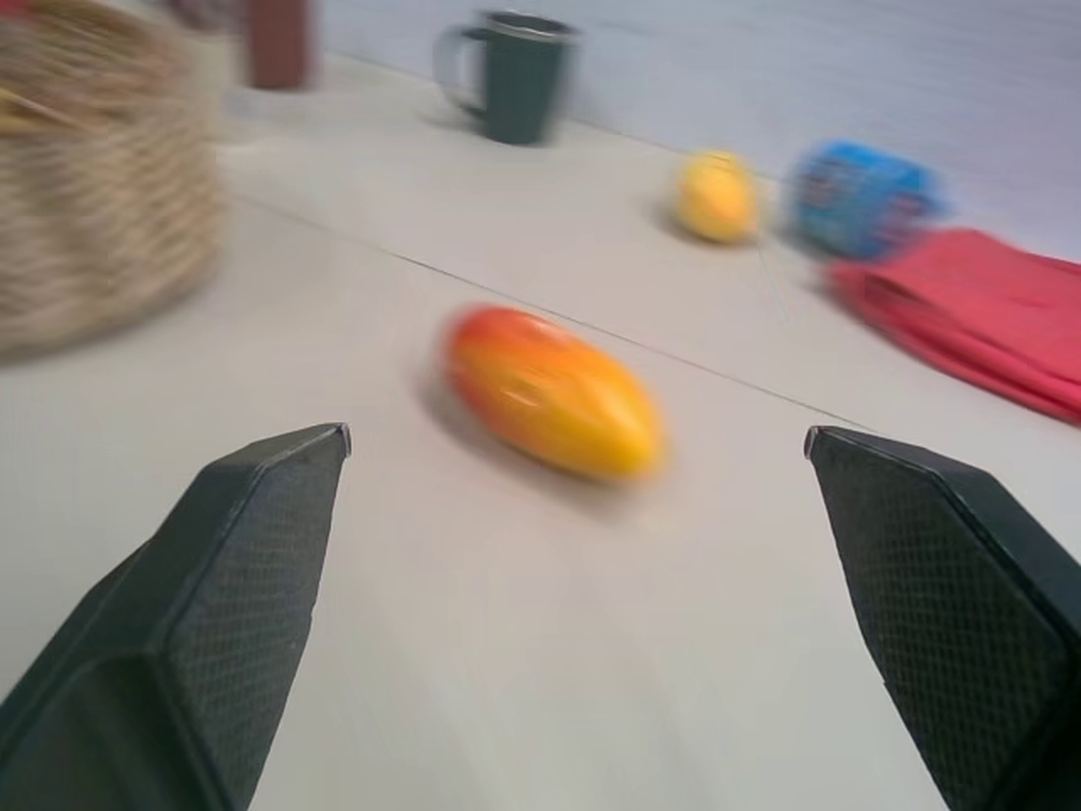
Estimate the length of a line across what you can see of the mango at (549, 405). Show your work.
True span ~ 5.0 cm
Endpoints: (524, 451), (584, 341)
Apparent span = sqrt((584 - 524)**2 + (451 - 341)**2) = 125 px
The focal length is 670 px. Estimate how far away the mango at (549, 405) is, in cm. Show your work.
Depth = focal length * true span / apparent span = 670 * 5.0 / 125 = 26.8 cm
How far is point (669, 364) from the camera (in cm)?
36.0
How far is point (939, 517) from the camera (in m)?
0.070
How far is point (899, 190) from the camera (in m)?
0.490
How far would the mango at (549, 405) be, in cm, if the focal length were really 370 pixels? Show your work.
Depth = focal length * true span / apparent span = 370 * 5.0 / 125 = 14.8 cm
